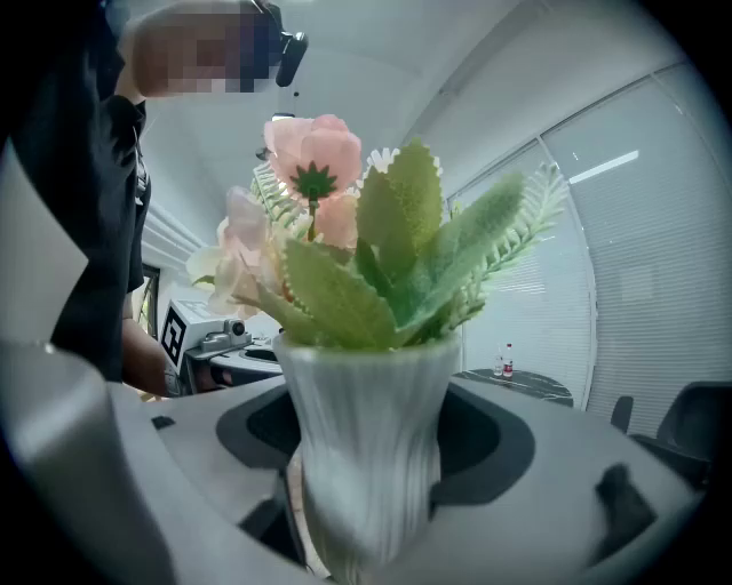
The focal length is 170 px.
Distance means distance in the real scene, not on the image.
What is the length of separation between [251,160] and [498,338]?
12.639ft

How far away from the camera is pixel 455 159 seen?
151.7 centimetres

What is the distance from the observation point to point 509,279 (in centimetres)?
113.8

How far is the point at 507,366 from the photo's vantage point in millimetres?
948

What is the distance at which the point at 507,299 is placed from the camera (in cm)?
115.6

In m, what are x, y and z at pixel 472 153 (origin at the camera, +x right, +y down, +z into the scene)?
(1.064, -1.378, 1.300)

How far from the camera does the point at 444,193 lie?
1750 mm

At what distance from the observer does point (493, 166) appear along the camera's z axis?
44.23 inches

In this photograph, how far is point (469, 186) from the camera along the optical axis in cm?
144.1

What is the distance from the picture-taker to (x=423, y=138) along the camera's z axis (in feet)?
6.377

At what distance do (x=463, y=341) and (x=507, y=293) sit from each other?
0.657 meters

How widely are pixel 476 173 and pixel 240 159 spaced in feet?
10.599

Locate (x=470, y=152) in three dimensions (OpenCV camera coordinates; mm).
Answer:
(1058, -1411, 1324)

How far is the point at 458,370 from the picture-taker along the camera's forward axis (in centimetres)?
160.0

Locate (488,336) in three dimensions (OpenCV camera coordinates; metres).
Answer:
(1.067, 0.403, 1.303)
